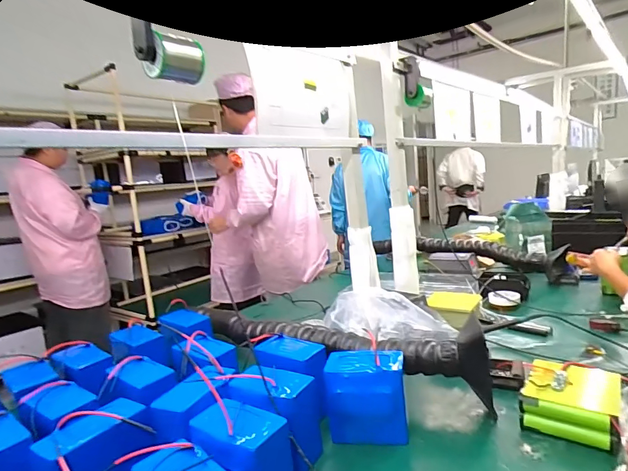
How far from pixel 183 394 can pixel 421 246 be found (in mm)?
1408

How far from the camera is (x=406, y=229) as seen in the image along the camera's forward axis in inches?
47.59

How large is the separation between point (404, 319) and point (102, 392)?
1.995 ft

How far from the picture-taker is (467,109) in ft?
4.954

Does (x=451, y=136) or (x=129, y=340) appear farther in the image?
(x=451, y=136)

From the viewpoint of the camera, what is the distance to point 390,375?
0.677 meters

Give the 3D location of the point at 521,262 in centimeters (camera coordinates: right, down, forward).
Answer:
(82.0, 10.5, 151.9)

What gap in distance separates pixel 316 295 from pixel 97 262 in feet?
4.403

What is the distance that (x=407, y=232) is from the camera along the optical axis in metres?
1.208

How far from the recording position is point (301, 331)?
0.957m

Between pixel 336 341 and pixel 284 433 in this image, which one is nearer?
pixel 284 433

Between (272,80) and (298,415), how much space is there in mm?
630

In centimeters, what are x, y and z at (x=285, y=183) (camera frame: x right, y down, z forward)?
(-13.9, -26.6, 202.9)

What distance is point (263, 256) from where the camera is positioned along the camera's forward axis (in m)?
2.133

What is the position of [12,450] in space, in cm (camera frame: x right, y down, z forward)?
(-42.7, 30.6, 59.8)

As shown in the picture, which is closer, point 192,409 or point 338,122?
point 192,409

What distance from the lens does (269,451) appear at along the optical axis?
55.0 cm

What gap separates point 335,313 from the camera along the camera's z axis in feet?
3.163

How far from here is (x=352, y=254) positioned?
3.577ft

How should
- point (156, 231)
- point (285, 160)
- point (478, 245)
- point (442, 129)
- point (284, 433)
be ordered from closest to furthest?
point (284, 433) < point (442, 129) < point (478, 245) < point (285, 160) < point (156, 231)

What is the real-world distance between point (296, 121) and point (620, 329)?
96.6 centimetres

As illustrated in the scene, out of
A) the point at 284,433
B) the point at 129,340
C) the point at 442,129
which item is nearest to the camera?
the point at 284,433

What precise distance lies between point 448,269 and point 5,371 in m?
1.468
